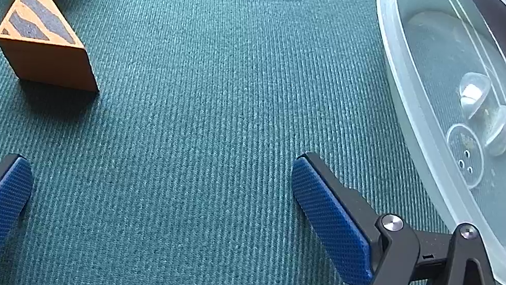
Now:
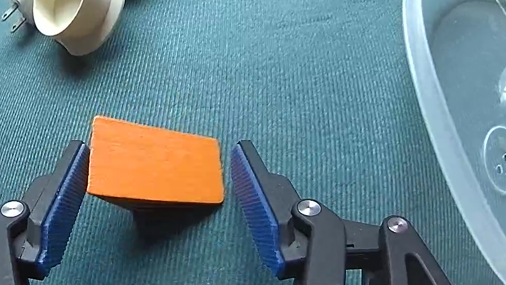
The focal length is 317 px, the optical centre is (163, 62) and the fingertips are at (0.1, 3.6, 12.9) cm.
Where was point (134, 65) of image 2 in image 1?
[93, 18]
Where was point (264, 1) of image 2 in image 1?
out of view
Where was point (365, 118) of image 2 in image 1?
[333, 97]
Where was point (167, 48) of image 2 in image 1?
[129, 5]
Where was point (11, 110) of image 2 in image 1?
out of view
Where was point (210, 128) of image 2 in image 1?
[171, 89]
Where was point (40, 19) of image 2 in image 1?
out of view
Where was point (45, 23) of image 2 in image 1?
out of view
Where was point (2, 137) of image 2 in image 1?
out of view
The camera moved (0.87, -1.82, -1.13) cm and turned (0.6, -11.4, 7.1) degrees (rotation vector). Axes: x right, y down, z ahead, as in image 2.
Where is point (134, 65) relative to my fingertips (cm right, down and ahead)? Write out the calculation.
Match in image 1: (93, 18)
Lens distortion: small
Corrected for the turn = (93, 18) rotated by (-0.6, 11.4, -7.1) degrees = (153, 27)
Parallax in y = 27 - 65 = -38 px
Pixels from centre = 27 - 62 = -35 px
Depth = (focal length * move down - pixels from centre * move ahead) / parallax = (317 * (-1.82) - (-35) * (-1.13)) / (-38) = (-576.94 - 39.55) / (-38) = -616.49 / (-38) = 16.2 cm
Right of the camera = (x - centre x) * depth / focal length = (134 - 163) * 16.2 / 317 = -1.5 cm
Down from the camera = (y - centre y) * depth / focal length = (65 - 62) * 16.2 / 317 = 0.2 cm
Offset = (right, down, depth) - fingertips = (-1.5, 0.2, 16.2) - (0.1, 3.6, 12.9) = (-1.6, -3.4, 3.3) cm
Between the fingers? no
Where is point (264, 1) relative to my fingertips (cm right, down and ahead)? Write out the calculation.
Match in image 1: out of view, so can't triangulate
Depth by eye ≈ 16.5 cm
Right of the camera ≈ 5.5 cm
Down from the camera ≈ -3.3 cm
Offset = (right, down, depth) - fingertips = (5.5, -3.3, 16.5) - (0.1, 3.6, 12.9) = (5.4, -6.9, 3.6) cm
Between the fingers? no
